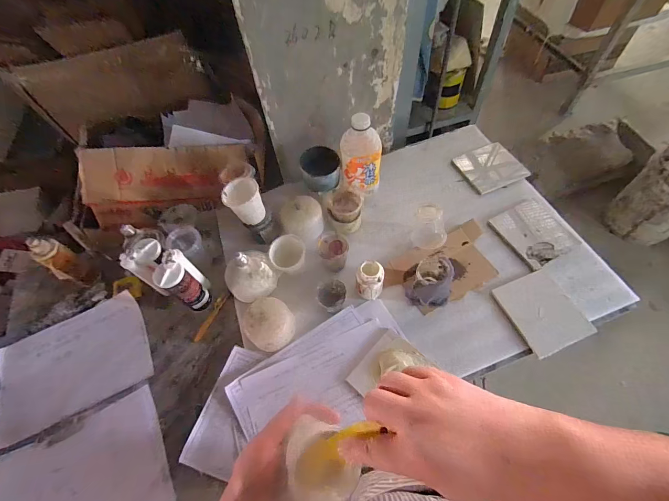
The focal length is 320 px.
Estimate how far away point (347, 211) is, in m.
0.722
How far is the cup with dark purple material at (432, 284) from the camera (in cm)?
65.2
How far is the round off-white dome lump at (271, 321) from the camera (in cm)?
64.2
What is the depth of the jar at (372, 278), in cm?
65.7
